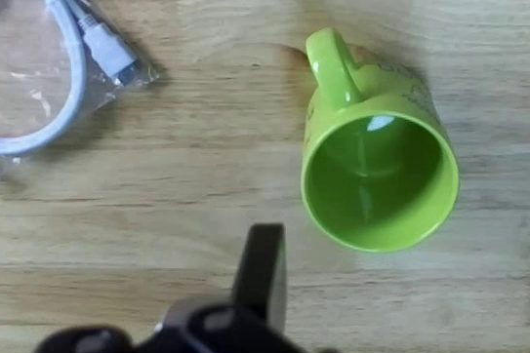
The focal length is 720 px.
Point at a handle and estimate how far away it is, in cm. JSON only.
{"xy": [331, 59], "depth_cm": 37.5}
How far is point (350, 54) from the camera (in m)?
0.433
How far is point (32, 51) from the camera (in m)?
0.439
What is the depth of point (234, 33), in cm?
44.2
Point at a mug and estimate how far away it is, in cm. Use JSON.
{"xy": [379, 175], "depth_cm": 47.0}
